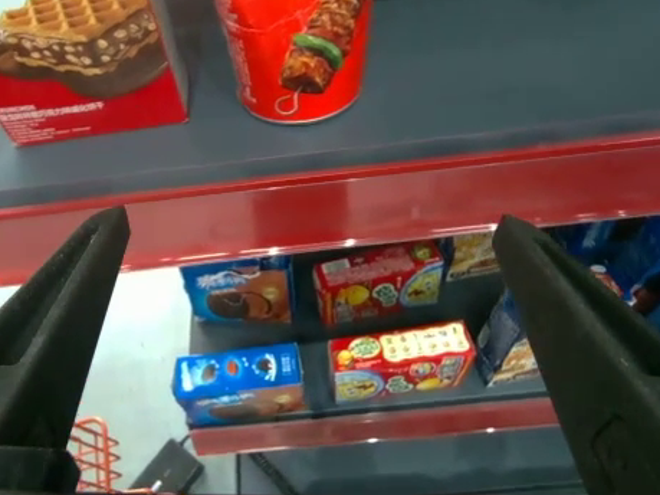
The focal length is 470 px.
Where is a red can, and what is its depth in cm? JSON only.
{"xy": [296, 30], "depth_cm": 20.5}
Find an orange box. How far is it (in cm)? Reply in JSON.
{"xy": [393, 363], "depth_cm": 50.1}
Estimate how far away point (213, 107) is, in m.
0.256
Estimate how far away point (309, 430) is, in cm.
55.3
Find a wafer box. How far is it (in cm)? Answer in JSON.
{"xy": [63, 53], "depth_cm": 21.4}
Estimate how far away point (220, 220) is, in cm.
23.3
